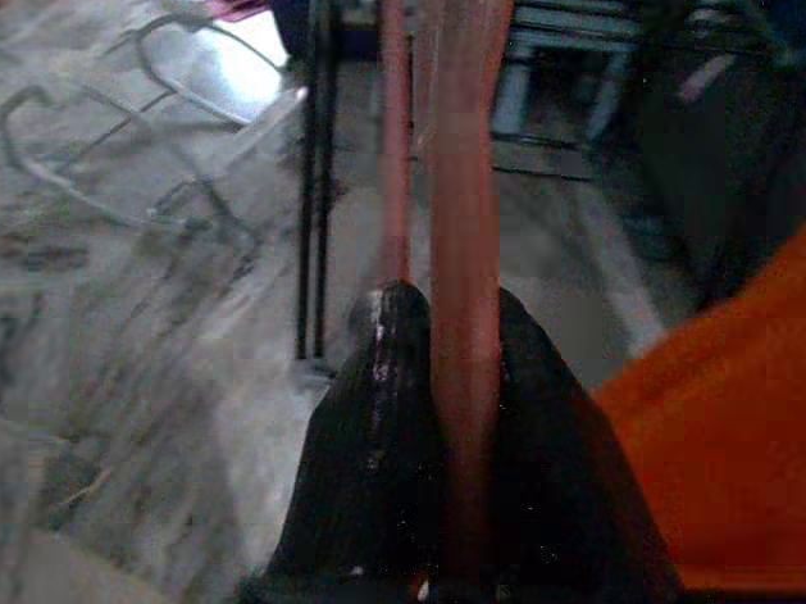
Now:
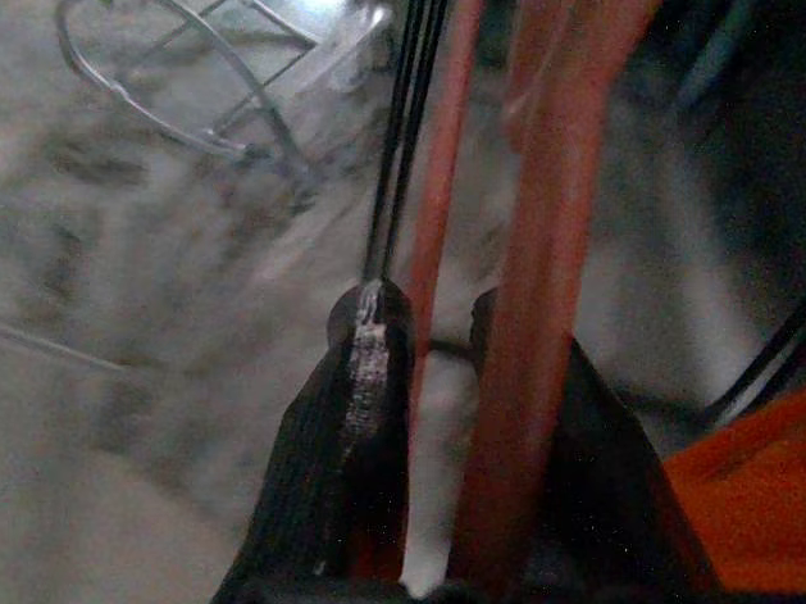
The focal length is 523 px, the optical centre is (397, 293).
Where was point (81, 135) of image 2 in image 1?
[23, 226]
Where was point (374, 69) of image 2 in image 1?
[303, 140]
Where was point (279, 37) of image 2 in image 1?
[217, 124]
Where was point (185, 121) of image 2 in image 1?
[126, 204]
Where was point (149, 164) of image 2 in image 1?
[92, 247]
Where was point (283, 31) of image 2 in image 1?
[220, 119]
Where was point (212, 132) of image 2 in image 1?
[153, 212]
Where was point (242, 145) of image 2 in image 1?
[182, 220]
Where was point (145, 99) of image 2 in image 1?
[87, 189]
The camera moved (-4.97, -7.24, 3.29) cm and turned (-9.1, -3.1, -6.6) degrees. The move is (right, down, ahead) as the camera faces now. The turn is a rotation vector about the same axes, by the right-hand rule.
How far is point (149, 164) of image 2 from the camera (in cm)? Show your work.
Same point in image 1: (92, 247)
Lens distortion: small
With the camera's turn undone = (92, 247) rotated by (9.1, 3.1, 6.6) degrees = (132, 130)
Shift in y = 130 - 164 = -34 px
Pixels from centre = 130 - 293 = -163 px
Depth = (focal length · move down - pixels from centre · move ahead) / shift = (523 · (-7.24) - (-163) · 3.29) / (-34) = (-3786.52 - (-536.27)) / (-34) = -3250.25 / (-34) = 95.6 cm
